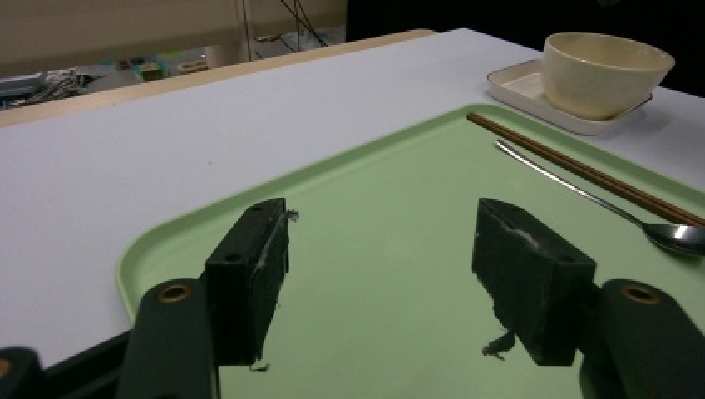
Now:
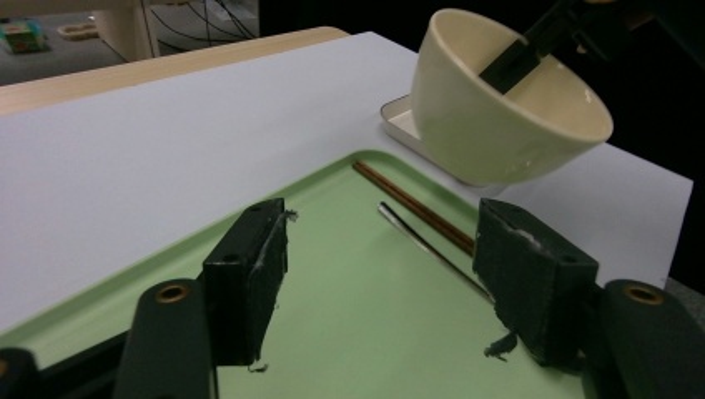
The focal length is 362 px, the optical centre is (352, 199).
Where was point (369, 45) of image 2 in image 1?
[461, 38]
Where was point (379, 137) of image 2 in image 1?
[485, 99]
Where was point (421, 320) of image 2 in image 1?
[548, 219]
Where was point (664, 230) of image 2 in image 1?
out of view
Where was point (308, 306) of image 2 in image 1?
[446, 203]
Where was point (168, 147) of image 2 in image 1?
[313, 102]
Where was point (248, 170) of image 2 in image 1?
[378, 118]
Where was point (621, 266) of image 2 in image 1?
out of view
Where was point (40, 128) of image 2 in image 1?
[220, 91]
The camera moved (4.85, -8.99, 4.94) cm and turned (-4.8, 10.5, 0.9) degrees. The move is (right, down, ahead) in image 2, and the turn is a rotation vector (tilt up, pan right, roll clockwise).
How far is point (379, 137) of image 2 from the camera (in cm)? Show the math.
Match in image 1: (485, 99)
Lens distortion: small
Without the rotation = (485, 99) rotated by (4.8, -10.5, -0.9) degrees = (414, 70)
Disparity in y = 70 - 137 = -67 px
Pixels from centre = 70 - 199 = -129 px
Depth = (focal length * move down - pixels from centre * move ahead) / disparity = (362 * (-8.99) - (-129) * 4.94) / (-67) = (-3254.38 - (-637.26)) / (-67) = -2617.12 / (-67) = 39.1 cm
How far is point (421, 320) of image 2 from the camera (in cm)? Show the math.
Match in image 1: (548, 219)
Lens distortion: small
Without the rotation = (548, 219) rotated by (4.8, -10.5, -0.9) degrees = (469, 186)
Disparity in y = 186 - 320 = -134 px
Pixels from centre = 186 - 199 = -13 px
Depth = (focal length * move down - pixels from centre * move ahead) / disparity = (362 * (-8.99) - (-13) * 4.94) / (-134) = (-3254.38 - (-64.22)) / (-134) = -3190.16 / (-134) = 23.8 cm
